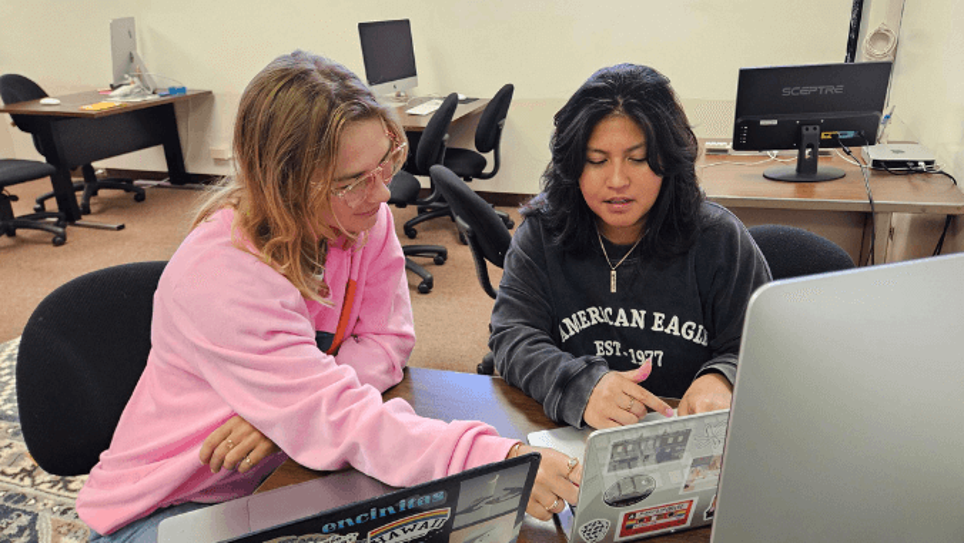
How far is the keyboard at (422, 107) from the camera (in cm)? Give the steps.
Edge pixels: (408, 114), (443, 100)
Physical span ≈ 22.6 cm
Apparent span = √((443 - 408)² + (114 - 100)²) = 38 px
Focal length ≈ 680 px
Distance = focal length × physical span / apparent span = 680 × 22.6 / 38 = 404.4 cm
